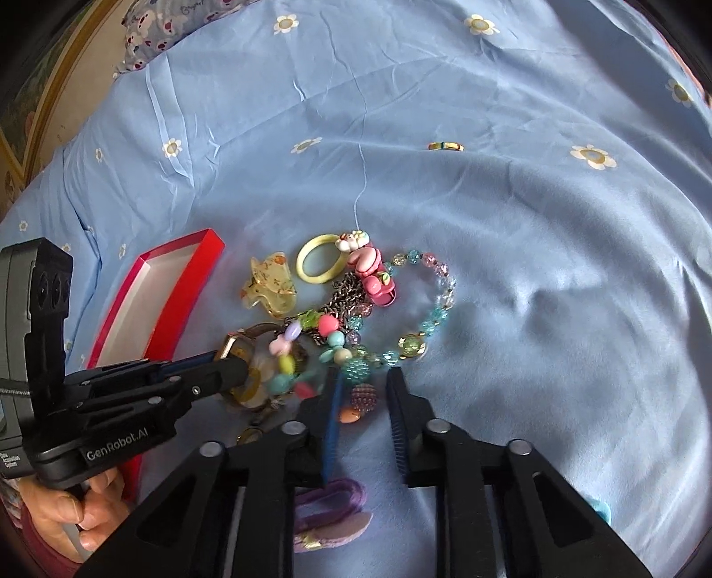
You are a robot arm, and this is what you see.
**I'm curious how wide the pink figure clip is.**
16 mm

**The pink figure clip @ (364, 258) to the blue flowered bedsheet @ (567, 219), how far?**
approx 123 mm

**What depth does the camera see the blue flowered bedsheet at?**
It's about 119 mm away.

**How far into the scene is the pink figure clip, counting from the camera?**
Looks like 151 mm.

